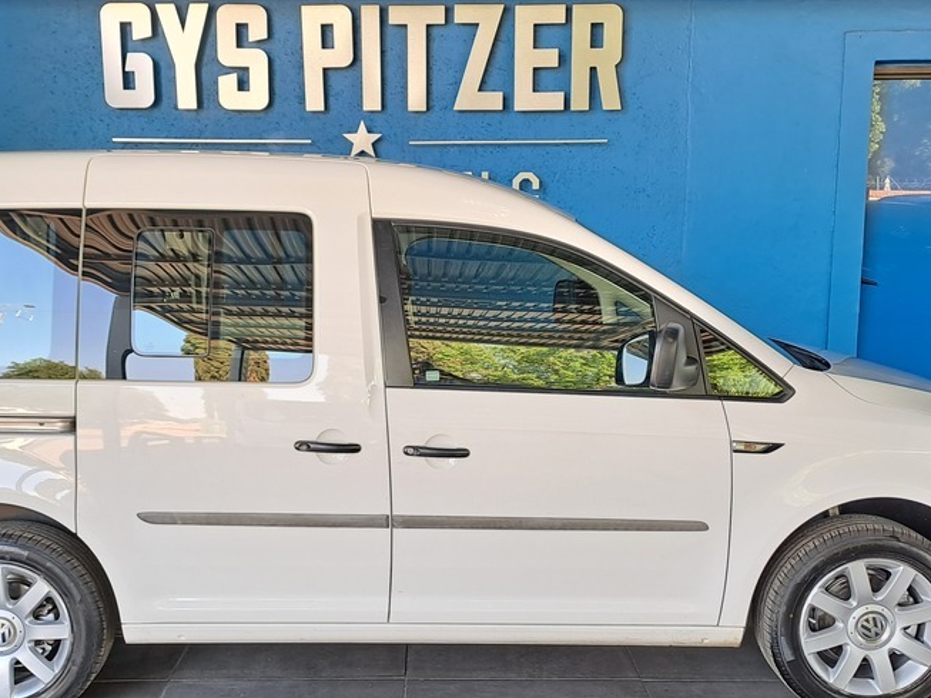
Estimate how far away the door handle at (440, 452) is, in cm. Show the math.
Edges: (402, 450), (470, 454)
Actual size ≈ 20.1 cm
Size in the image = √((470 - 402)² + (454 - 450)²) = 68 px
Focal length ≈ 1050 px
Depth = focal length × actual size / size in the image = 1050 × 20.1 / 68 = 310.4 cm
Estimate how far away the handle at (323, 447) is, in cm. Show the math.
Edges: (293, 446), (361, 449)
Actual size ≈ 20.0 cm
Size in the image = √((361 - 293)² + (449 - 446)²) = 68 px
Depth = focal length × actual size / size in the image = 1050 × 20.0 / 68 = 308.8 cm
